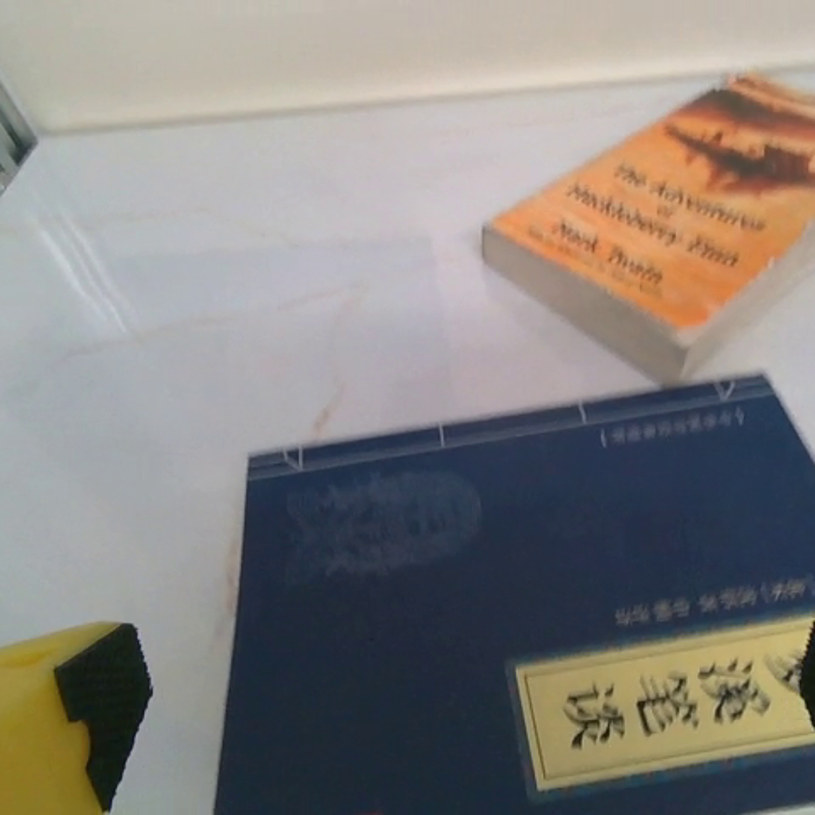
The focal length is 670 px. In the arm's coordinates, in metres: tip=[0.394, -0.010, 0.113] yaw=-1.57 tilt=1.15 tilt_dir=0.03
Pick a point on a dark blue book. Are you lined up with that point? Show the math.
Dark blue book: at (479, 579)
Where the gripper would land, going straight down: (497, 785)
Gap right in the picture ~ -0.004 m
Gap up in the picture ~ 0.055 m
Picture right, in the arm's axes = (cos(yaw), sin(yaw)) = (cos(-1.57), sin(-1.57)) = (0.001, -1.000)
Picture up, in the arm's axes = (-sin(yaw), cos(yaw)) = (1.000, 0.001)
Move = gap right * picture right + gap up * picture up = -0.004 * (0.001, -1.000) + 0.055 * (1.000, 0.001) = (0.055, 0.004) m
Goal = tip + move = (0.394, -0.010) + (0.055, 0.004) = (0.449, -0.006) m
Distance to move = sqrt(0.055**2 + 0.004**2) = 0.055 m
Lined up (within 0.02 m)? 0.055 >= 0.02, so no
